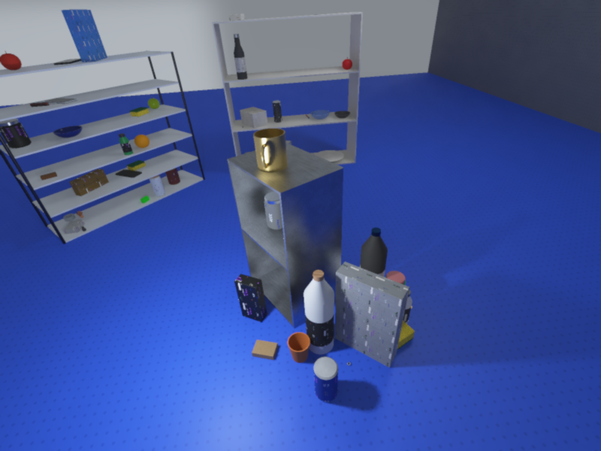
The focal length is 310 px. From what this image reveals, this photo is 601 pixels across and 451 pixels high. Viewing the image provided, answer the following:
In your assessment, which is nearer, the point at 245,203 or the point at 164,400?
the point at 164,400

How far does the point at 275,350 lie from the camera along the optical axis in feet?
3.286

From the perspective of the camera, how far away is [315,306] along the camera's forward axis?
87.5cm

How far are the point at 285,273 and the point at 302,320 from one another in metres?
0.260

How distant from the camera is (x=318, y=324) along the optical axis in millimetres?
917

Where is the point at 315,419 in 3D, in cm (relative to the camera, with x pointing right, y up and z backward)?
(4.0, -52.5, -84.3)

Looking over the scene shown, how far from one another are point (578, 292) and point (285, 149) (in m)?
1.196

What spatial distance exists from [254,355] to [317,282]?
1.174ft

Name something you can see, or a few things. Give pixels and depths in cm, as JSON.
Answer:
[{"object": "box", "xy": [251, 297], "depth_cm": 105.6}, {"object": "cup", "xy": [299, 344], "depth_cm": 100.7}, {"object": "bottle", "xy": [319, 313], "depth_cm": 89.0}]

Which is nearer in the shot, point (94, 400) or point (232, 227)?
point (94, 400)

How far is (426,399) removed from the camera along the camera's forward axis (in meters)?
0.870

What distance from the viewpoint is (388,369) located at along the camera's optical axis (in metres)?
0.948

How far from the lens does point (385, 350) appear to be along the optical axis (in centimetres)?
92.0

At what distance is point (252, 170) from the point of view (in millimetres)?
908

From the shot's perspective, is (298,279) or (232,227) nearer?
(298,279)

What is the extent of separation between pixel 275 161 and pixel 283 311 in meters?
0.566

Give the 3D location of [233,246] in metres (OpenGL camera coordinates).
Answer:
(-0.322, -0.102, -1.492)

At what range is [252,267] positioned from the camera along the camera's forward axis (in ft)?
4.112
